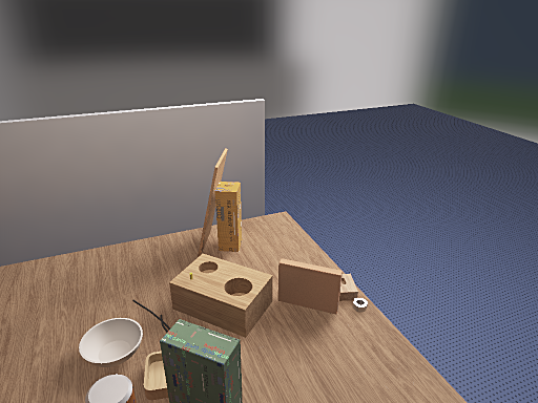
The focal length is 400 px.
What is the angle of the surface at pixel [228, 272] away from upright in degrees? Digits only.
90
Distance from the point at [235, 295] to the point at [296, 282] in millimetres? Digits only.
123
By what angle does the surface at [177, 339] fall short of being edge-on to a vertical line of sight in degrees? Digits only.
89
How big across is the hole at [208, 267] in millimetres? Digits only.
40
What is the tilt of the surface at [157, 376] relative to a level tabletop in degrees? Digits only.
0
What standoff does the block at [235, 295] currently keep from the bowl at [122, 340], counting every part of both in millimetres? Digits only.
85
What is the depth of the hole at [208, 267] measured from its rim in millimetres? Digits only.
21
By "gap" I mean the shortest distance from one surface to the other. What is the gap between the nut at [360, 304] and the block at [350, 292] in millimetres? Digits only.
9
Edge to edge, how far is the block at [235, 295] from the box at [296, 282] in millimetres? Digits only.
11
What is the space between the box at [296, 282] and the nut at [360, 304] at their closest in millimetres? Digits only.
29
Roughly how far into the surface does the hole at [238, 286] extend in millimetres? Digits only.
38
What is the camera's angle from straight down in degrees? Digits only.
63
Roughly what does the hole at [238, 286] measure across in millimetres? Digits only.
54
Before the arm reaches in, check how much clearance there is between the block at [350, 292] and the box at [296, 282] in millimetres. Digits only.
26
